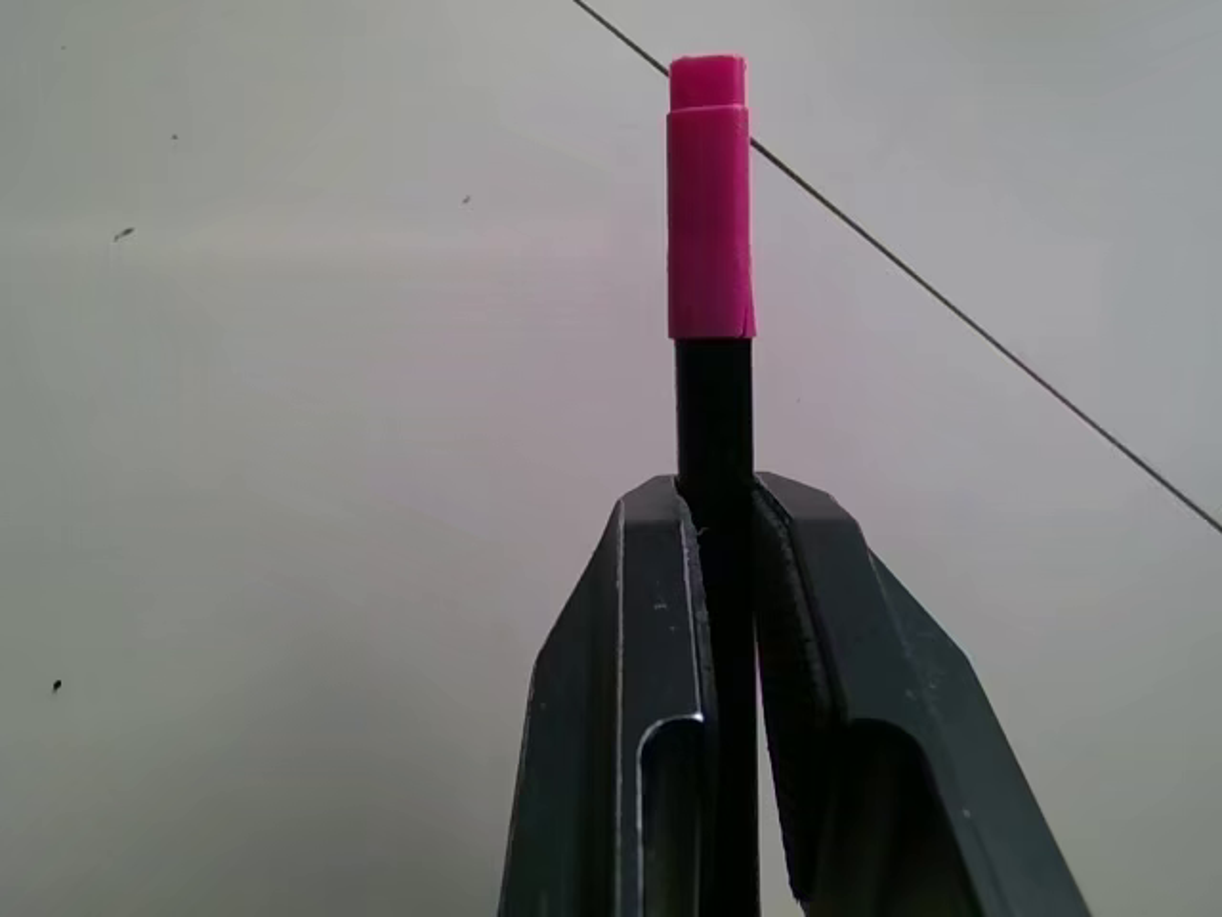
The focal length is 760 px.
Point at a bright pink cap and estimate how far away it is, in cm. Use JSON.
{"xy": [707, 201], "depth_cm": 8.6}
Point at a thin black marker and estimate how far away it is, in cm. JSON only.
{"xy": [711, 409], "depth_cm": 8.8}
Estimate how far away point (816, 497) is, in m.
0.082
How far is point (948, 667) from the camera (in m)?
0.063
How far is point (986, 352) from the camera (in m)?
0.188
